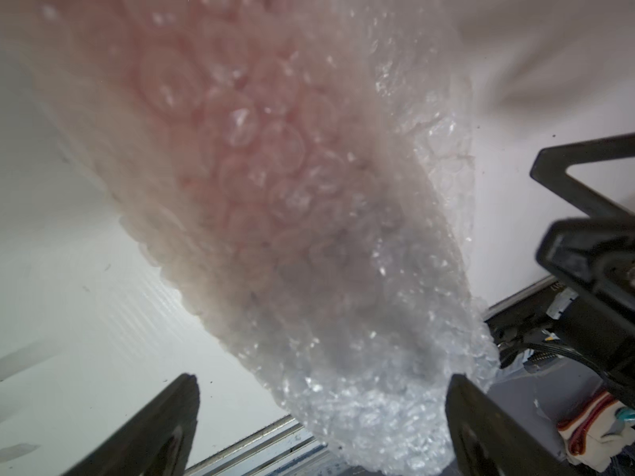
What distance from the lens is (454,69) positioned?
0.163 m

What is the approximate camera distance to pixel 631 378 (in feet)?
0.756

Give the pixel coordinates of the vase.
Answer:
[240, 135]

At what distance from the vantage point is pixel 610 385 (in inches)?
9.46

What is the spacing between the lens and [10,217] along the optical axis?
0.425 ft

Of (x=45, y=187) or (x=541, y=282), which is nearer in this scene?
(x=45, y=187)

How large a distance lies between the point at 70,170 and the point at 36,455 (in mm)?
197

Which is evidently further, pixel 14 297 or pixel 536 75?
pixel 536 75

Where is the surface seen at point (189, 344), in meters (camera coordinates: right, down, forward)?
(-0.089, 0.069, 0.188)

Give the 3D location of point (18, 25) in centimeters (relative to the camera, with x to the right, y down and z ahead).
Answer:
(-11.6, -7.8, 10.6)

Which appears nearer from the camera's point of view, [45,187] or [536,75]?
[45,187]

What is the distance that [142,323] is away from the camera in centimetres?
17.1

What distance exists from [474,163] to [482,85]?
0.049m

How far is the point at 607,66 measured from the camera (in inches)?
7.66

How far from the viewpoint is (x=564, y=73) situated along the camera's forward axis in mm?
186

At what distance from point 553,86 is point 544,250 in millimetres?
160

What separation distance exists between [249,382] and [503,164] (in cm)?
26.0

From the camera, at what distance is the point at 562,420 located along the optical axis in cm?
48.6
